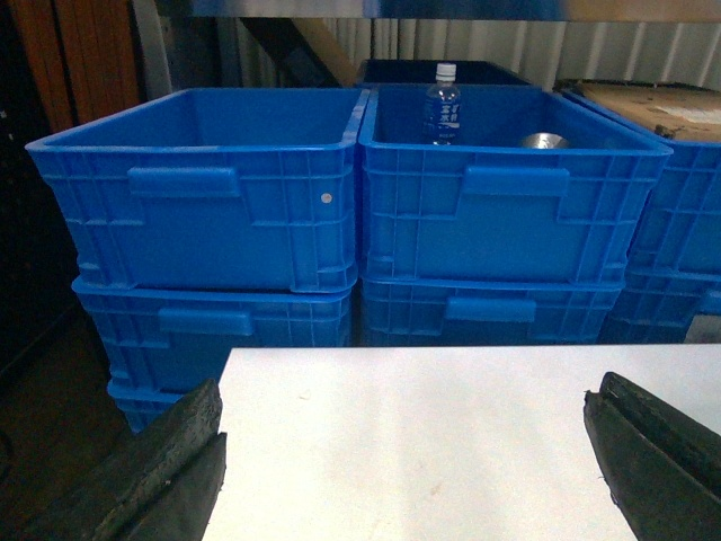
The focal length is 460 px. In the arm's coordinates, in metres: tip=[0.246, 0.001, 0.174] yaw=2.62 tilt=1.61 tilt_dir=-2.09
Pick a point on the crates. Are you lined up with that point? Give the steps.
Crates: at (214, 192)
Where the gripper would land if it went straight down: below the image
Error right in the image ≈ -0.150 m
Error up in the image ≈ 0.338 m
Image right, in the arm's axes = (cos(yaw), sin(yaw)) = (cos(2.62), sin(2.62)) = (-0.867, 0.498)
Image up, in the arm's axes = (-sin(yaw), cos(yaw)) = (-0.498, -0.867)
Move = error right × image right + error up × image up = -0.150 × (-0.867, 0.498) + 0.338 × (-0.498, -0.867) = (-0.038, -0.368) m
Goal = tip + move = (0.246, 0.001) + (-0.038, -0.368) = (0.208, -0.367) m
Length of the move = √((-0.038)² + (-0.368)²) = 0.370 m
Lined up (within 0.02 m)? 0.370 ≥ 0.02, so no
